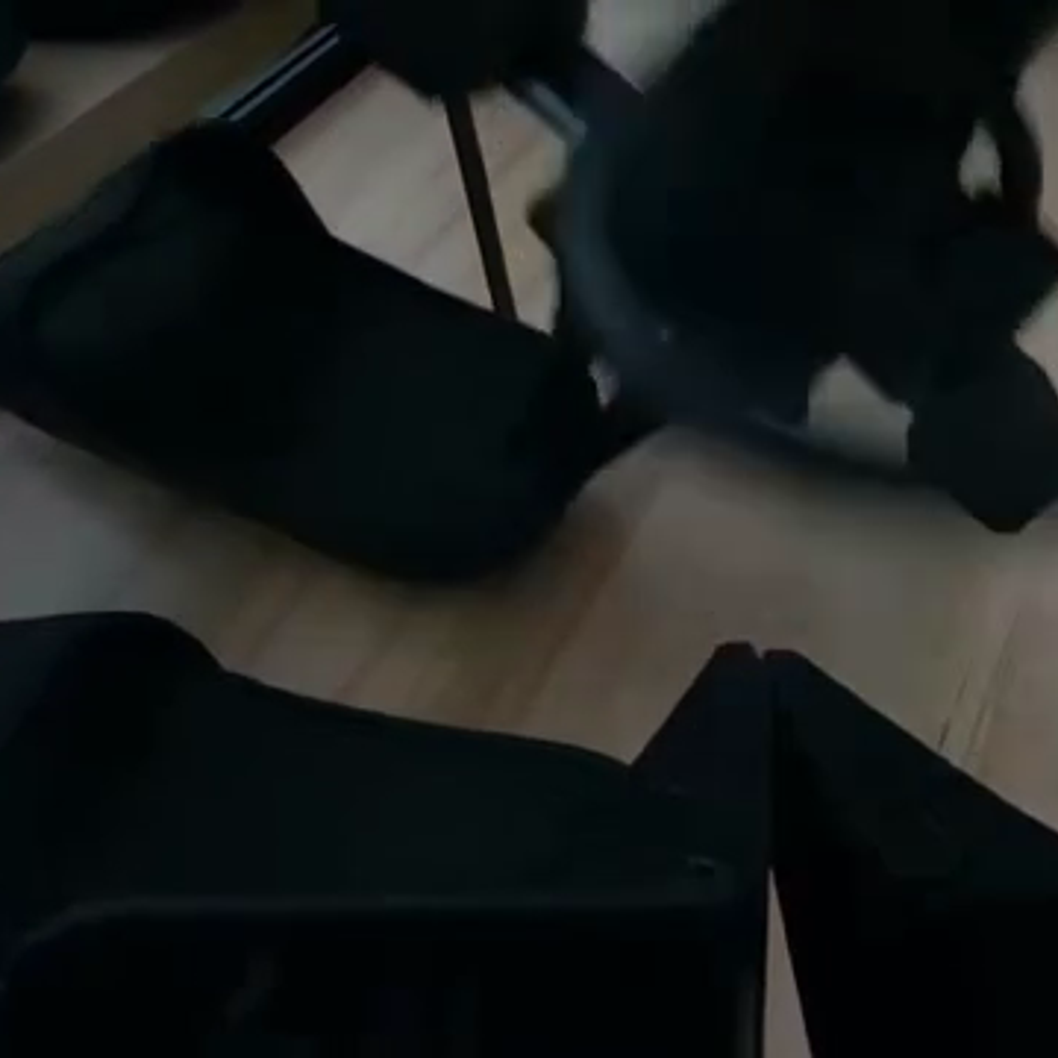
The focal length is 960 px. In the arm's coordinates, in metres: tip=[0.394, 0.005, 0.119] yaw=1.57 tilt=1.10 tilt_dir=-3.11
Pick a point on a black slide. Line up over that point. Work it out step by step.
Black slide: pixel (186, 333)
Going straight down, the gripper lands at: (760, 1027)
Error right in the picture ≈ -0.166 m
Error up in the picture ≈ 0.186 m
Picture right, in the arm's axes = (cos(yaw), sin(yaw)) = (cos(1.57), sin(1.57)) = (0.001, 1.000)
Picture up, in the arm's axes = (-sin(yaw), cos(yaw)) = (-1.000, 0.001)
Move = error right · picture right + error up · picture up = -0.166 · (0.001, 1.000) + 0.186 · (-1.000, 0.001) = (-0.186, -0.166) m
New position = tip + move = (0.394, 0.005) + (-0.186, -0.166) = (0.208, -0.161) m
Length of the move = √((-0.186)² + (-0.166)²) = 0.249 m
Lined up already (within 0.02 m)? 0.249 ≥ 0.02, so no
